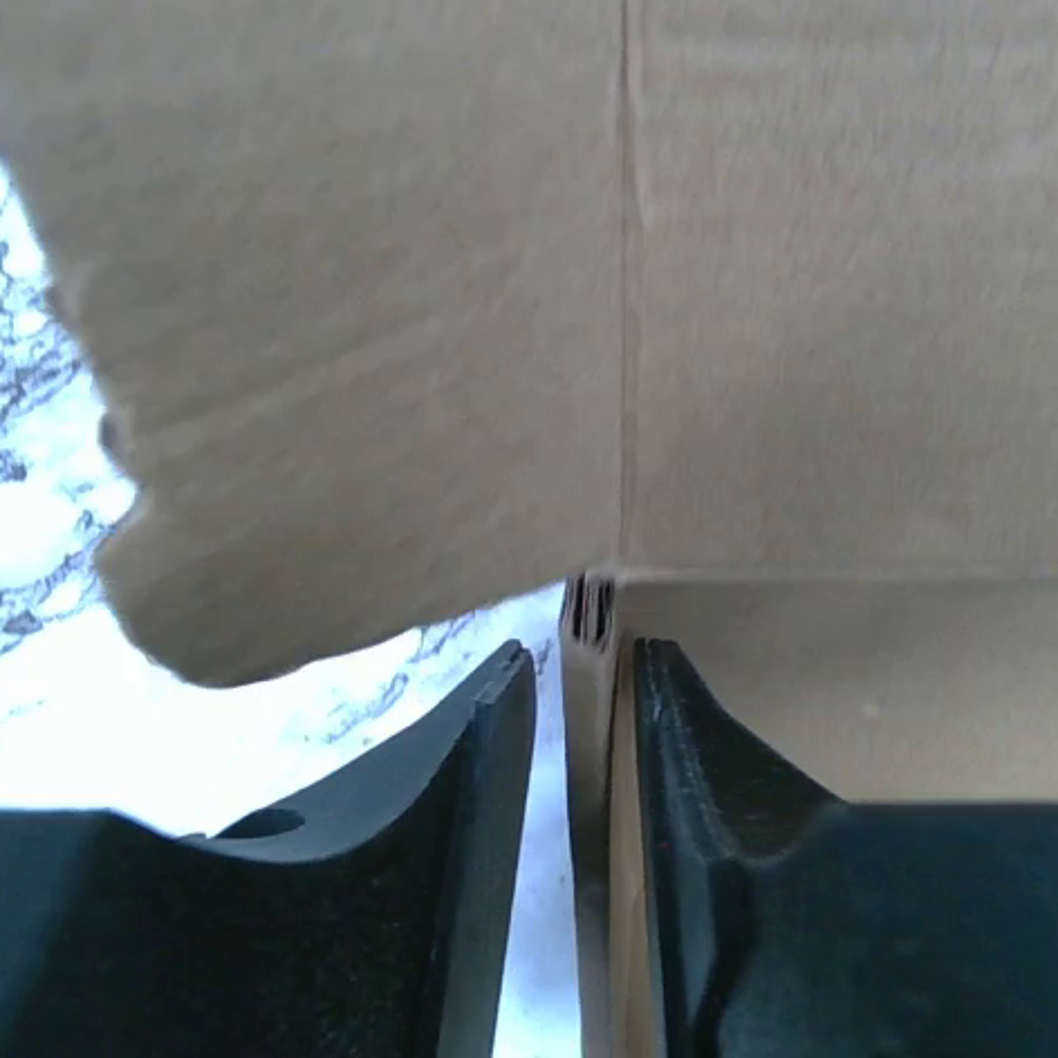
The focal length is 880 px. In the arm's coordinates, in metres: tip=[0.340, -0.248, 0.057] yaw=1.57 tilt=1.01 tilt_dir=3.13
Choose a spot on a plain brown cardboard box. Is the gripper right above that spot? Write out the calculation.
Plain brown cardboard box: at (884, 330)
Going straight down, the gripper lands at: (584, 658)
Gap right in the image ≈ 0.031 m
Gap up in the image ≈ 0.031 m
Image right, in the arm's axes = (cos(yaw), sin(yaw)) = (cos(1.57), sin(1.57)) = (0.001, 1.000)
Image up, in the arm's axes = (-sin(yaw), cos(yaw)) = (-1.000, 0.001)
Move = gap right × image right + gap up × image up = 0.031 × (0.001, 1.000) + 0.031 × (-1.000, 0.001) = (-0.031, 0.031) m
New position = tip + move = (0.340, -0.248) + (-0.031, 0.031) = (0.309, -0.217) m
Distance to move = √((-0.031)² + 0.031²) = 0.044 m
Lined up (within 0.02 m)? 0.044 ≥ 0.02, so no
